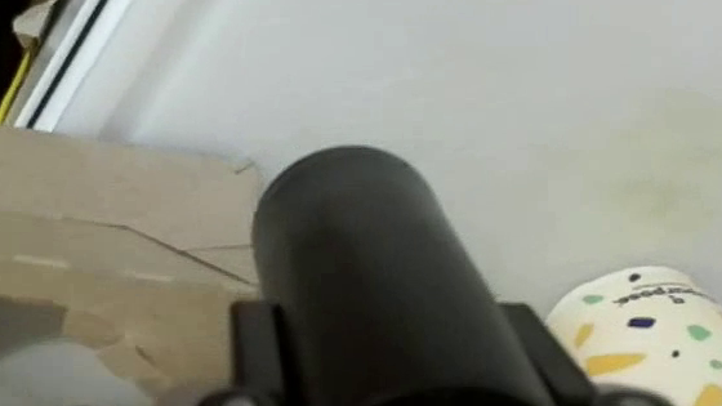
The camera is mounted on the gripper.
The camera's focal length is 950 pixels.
Which one is more in the foreground, the black cylindrical shaker at (371,263) or the cup at (674,355)?
Answer: The black cylindrical shaker.
Does the spot at pixel (682,215) appear closer to the camera than the spot at pixel (66,98) in this picture? (yes/no)
Answer: No.
How much distance lies between the black cylindrical shaker at (371,263) and the spot at pixel (190,41), point to point?
Answer: 13.9cm.
Check: the spot at pixel (190,41) nearer than 10cm to camera? (yes/no)
Answer: No.
Which is the closer of the two, the spot at pixel (449,334) or the spot at pixel (280,108)?
Answer: The spot at pixel (449,334).
